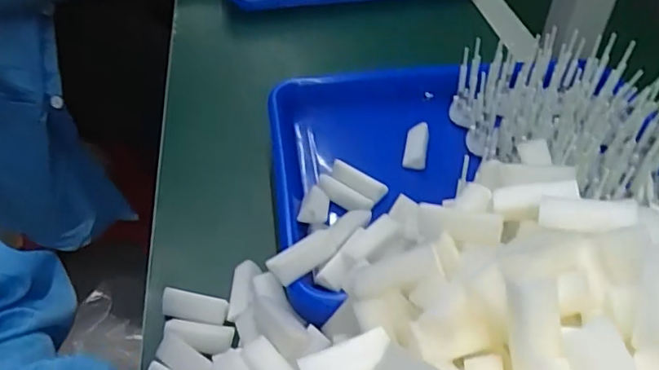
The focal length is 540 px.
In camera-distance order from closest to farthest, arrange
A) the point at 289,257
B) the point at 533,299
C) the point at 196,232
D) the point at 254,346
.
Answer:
the point at 533,299 < the point at 254,346 < the point at 289,257 < the point at 196,232

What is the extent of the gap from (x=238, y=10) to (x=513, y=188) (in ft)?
1.732

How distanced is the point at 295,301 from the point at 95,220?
2.642 ft

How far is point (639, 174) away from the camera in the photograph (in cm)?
42.1

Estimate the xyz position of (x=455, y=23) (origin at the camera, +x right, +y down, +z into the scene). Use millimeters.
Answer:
(161, -206, 691)

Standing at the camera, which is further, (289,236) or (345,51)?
(345,51)

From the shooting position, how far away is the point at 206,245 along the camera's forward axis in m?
0.903

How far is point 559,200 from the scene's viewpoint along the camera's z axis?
286 mm

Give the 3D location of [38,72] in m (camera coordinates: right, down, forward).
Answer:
(-0.472, -0.182, 0.880)

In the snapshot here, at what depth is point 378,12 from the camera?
2.346ft

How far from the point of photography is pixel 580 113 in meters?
0.457

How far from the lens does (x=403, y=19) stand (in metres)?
0.705

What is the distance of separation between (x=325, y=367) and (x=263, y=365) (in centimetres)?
7.3

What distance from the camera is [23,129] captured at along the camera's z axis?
0.930 m

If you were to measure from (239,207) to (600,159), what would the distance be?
57.0 cm

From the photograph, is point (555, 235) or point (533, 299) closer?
point (533, 299)

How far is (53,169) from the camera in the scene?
96.6cm

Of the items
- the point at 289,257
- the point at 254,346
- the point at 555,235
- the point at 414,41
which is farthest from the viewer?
the point at 414,41

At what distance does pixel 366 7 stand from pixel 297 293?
490 millimetres

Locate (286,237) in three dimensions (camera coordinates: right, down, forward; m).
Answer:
(-0.029, 0.035, 0.365)

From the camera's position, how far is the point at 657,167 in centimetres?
41.6

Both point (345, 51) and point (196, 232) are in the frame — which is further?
point (196, 232)

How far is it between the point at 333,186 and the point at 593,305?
229 millimetres
